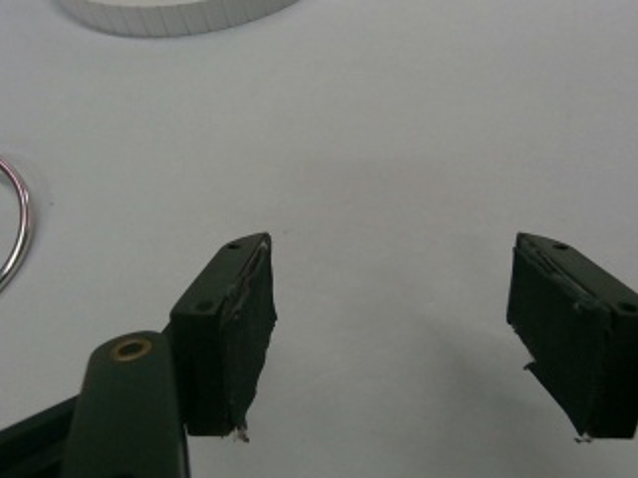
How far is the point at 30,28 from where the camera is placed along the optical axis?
23.8cm

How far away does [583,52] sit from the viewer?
0.189 meters

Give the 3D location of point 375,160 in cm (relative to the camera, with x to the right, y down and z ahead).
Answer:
(2.2, -3.0, 16.6)

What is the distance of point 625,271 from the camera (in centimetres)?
13.1

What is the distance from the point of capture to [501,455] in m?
0.109

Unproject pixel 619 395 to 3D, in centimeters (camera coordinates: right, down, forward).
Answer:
(4.8, 2.5, 6.5)

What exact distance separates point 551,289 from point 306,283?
0.079m

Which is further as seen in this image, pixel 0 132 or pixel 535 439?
pixel 0 132

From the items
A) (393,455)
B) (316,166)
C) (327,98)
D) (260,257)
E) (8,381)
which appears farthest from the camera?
(327,98)

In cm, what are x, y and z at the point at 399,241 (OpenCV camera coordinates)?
(2.8, 0.1, 14.6)

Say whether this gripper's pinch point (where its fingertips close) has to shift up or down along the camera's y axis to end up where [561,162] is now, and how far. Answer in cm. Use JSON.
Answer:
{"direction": "up", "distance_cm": 3.6}

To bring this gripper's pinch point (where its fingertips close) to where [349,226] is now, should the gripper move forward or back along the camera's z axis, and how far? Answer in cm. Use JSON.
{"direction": "forward", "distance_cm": 4.0}

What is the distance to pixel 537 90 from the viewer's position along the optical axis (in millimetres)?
179

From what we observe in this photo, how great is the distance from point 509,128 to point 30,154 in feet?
0.640

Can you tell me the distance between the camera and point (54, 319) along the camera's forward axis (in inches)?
5.64

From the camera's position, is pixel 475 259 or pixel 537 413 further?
pixel 475 259

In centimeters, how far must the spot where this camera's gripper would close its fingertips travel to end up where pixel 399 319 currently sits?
2.8

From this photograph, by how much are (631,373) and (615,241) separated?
0.091 m

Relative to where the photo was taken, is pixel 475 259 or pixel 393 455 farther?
pixel 475 259

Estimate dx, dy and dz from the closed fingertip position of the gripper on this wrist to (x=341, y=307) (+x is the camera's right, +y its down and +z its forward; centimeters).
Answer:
(-1.1, 1.5, 2.4)

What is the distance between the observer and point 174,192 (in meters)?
0.167

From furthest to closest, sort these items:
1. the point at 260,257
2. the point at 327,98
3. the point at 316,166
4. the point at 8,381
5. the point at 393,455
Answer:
1. the point at 327,98
2. the point at 316,166
3. the point at 8,381
4. the point at 393,455
5. the point at 260,257

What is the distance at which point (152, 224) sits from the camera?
0.526 ft

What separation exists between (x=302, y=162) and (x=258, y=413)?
0.092 metres

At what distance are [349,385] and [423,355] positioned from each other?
2.3 cm

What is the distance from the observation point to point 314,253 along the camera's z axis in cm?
14.7

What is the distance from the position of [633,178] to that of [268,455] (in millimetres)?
156
